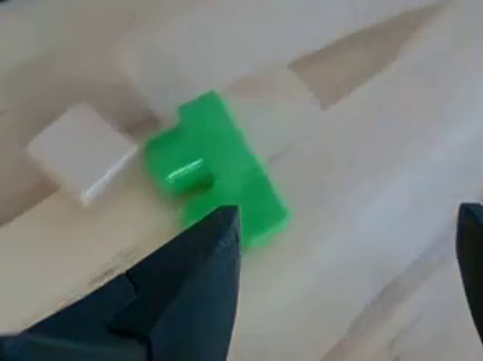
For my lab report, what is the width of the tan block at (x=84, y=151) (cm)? 3.3 cm
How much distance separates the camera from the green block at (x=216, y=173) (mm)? 216 mm
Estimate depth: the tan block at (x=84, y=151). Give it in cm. 20.4 cm
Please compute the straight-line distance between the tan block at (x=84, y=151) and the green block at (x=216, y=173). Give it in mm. 51 mm
